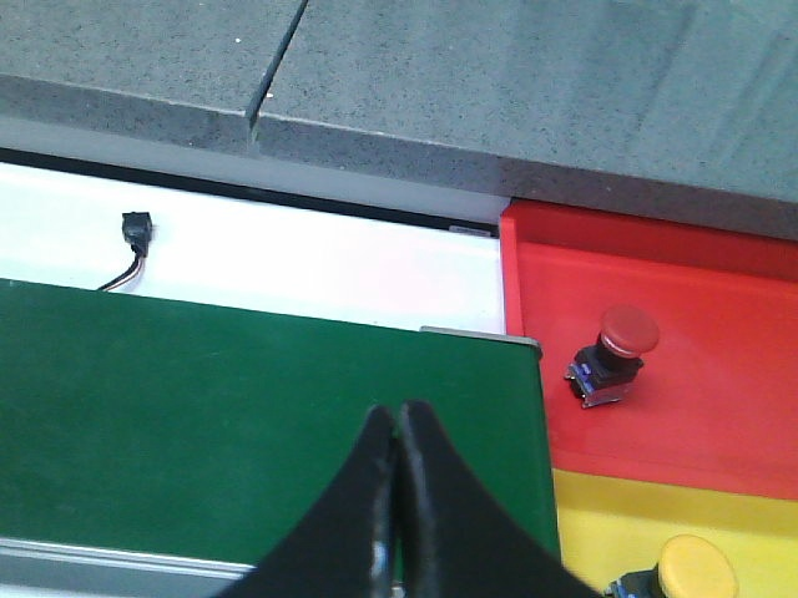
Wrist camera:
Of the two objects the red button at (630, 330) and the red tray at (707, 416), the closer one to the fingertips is the red button.
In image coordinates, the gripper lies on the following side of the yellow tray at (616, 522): left.
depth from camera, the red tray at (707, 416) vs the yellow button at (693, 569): farther
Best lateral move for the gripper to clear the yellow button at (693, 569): left.
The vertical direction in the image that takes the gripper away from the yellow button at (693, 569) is up.
